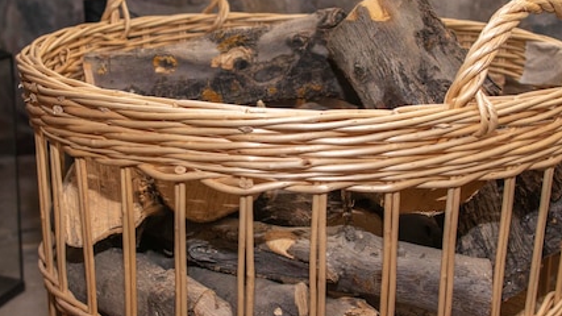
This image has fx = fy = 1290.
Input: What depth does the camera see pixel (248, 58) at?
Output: 1.519 meters
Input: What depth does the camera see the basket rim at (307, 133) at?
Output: 1.211 meters
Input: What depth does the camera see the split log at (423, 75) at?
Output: 1.406 meters
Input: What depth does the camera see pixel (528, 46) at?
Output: 1.544 meters
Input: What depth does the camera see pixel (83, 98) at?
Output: 1.265 meters
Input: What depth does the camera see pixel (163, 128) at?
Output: 1.235 meters
